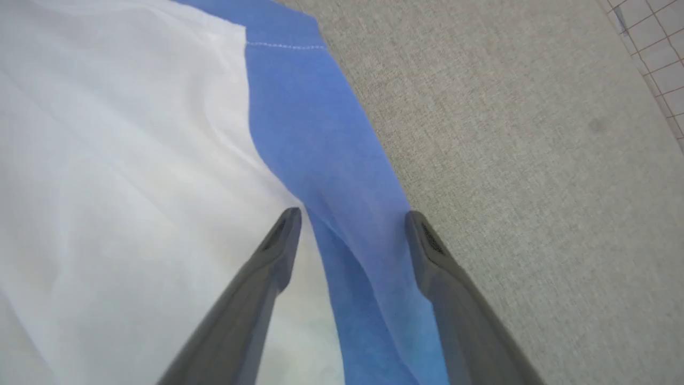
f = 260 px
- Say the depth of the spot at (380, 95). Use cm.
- 12.3cm
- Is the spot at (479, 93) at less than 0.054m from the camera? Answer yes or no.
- no
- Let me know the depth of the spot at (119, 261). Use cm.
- 10.6cm
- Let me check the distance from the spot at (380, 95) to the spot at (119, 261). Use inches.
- 5.2in
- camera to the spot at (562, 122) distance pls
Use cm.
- 13.3cm
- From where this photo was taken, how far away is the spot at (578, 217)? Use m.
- 0.129m
